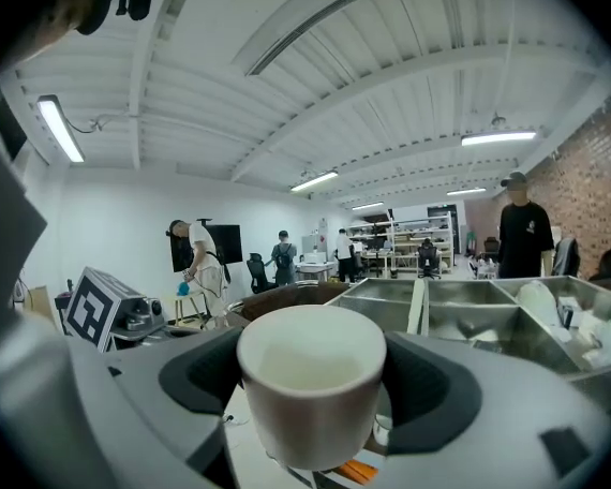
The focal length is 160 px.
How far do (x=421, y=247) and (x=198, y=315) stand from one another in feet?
15.976

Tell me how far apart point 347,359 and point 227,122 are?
2606 millimetres

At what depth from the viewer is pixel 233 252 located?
2.858m

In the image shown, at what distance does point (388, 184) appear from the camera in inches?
150.73

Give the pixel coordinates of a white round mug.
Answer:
[310, 398]

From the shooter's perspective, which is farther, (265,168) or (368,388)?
(265,168)

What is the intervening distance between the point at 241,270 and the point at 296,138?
2.636m

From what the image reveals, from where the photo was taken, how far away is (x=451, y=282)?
1.313 feet

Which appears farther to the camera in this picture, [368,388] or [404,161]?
[404,161]

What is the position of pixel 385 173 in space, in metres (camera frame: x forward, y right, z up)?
(3.492, 1.934, 1.754)

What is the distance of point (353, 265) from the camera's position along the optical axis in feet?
13.642

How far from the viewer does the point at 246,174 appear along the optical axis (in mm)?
3294

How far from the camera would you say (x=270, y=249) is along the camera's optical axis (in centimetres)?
365.4

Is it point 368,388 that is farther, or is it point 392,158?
point 392,158

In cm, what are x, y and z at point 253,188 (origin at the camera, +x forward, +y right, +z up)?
(351.1, -119.6, 129.7)

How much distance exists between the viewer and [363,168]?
3.013m

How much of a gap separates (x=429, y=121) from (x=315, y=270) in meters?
3.236

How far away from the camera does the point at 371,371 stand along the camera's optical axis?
0.229 ft
